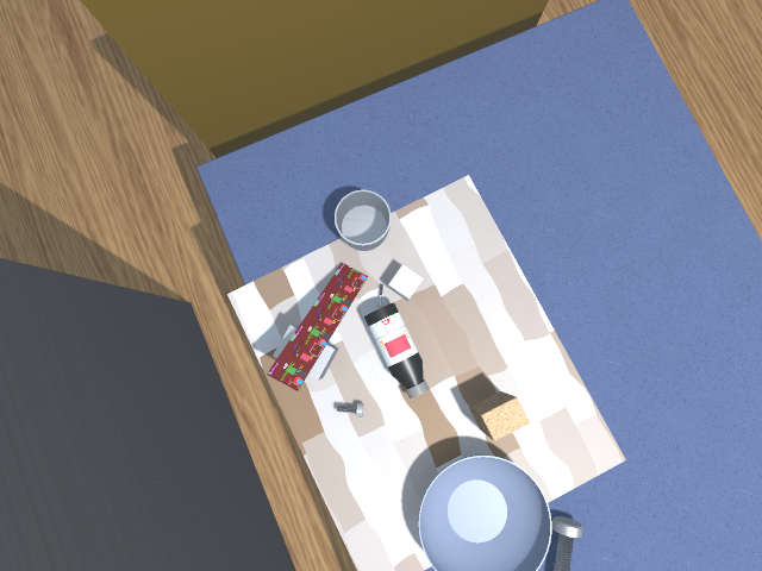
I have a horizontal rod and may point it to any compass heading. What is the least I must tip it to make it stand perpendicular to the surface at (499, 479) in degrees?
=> 55 degrees
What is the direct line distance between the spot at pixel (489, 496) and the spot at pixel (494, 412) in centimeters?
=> 15cm
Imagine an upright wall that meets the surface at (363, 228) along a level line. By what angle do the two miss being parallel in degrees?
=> 90 degrees
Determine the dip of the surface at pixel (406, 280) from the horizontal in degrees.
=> 0 degrees
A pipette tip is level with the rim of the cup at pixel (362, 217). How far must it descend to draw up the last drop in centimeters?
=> 5cm
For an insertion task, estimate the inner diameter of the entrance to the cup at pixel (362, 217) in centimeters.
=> 7cm
